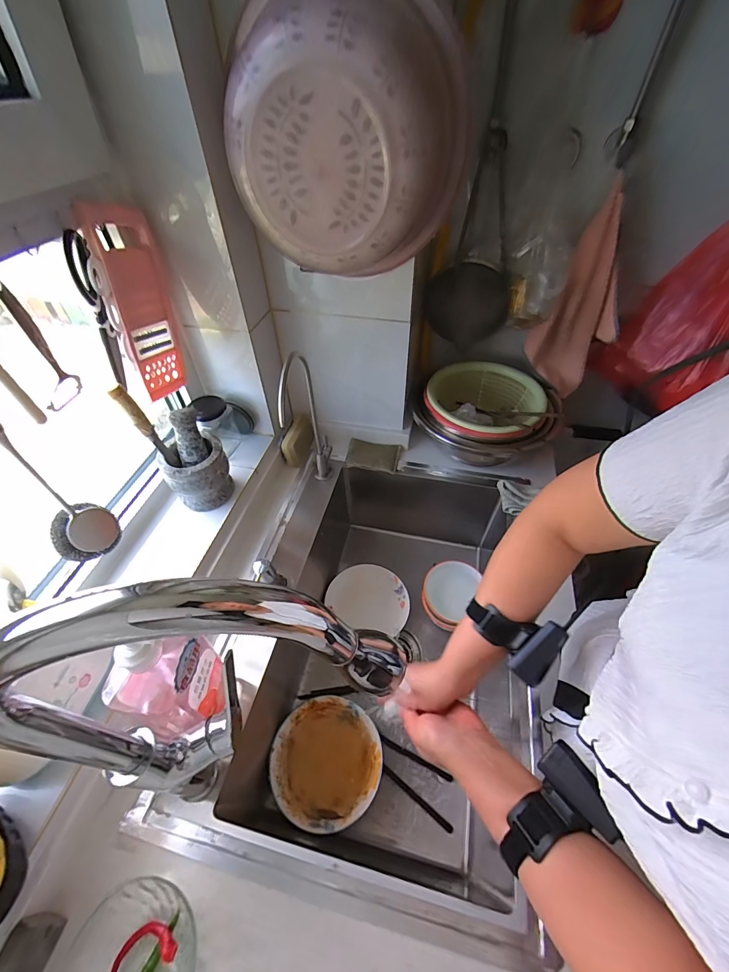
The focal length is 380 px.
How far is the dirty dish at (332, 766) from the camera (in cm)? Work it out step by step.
Opposite edges: (325, 697), (325, 835)
Physical size ≈ 23.0 cm
Size in pixels = 835 − 697 = 138 px
Depth = focal length × physical size / size in pixels = 380 × 23.0 / 138 = 63.3 cm
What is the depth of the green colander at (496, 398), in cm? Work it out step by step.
Opposite edges: (425, 403), (551, 404)
Physical size ≈ 27.3 cm
Size in pixels = √((551 − 425)² + (404 − 403)²) = 126 px
Depth = focal length × physical size / size in pixels = 380 × 27.3 / 126 = 82.3 cm
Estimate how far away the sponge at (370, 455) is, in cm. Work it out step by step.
Opposite edges: (347, 451), (400, 459)
Physical size ≈ 11.7 cm
Size in pixels = √((400 − 347)² + (459 − 451)²) = 54 px
Depth = focal length × physical size / size in pixels = 380 × 11.7 / 54 = 82.3 cm
